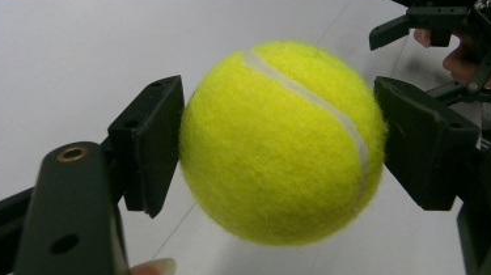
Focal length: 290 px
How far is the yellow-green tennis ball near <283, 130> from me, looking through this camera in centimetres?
8 centimeters.
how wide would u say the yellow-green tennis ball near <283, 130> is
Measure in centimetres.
7 centimeters.
